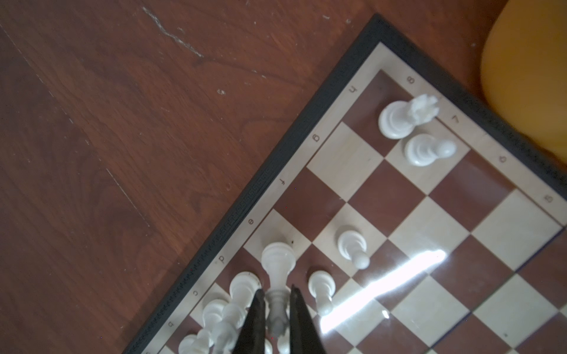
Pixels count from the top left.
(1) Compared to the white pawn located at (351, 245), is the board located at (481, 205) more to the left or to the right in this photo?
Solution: Right.
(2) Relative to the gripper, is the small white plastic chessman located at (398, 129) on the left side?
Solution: No.
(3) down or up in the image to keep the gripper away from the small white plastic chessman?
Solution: Down.
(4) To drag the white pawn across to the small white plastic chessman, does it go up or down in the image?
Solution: Up.
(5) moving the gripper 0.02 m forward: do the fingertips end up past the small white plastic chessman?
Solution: No.
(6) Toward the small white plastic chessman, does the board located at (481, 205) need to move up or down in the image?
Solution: Up.
